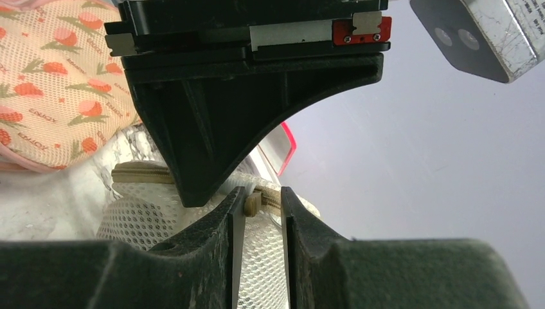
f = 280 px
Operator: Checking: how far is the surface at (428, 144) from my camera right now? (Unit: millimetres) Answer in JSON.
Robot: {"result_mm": 565}
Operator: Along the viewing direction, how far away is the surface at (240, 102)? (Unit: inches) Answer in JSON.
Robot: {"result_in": 4.9}
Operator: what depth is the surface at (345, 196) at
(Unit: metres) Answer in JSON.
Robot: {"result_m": 0.634}
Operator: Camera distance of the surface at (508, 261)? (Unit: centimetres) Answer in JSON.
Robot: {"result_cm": 50.5}
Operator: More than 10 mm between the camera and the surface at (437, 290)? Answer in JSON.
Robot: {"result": true}
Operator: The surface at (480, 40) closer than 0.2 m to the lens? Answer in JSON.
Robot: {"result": true}
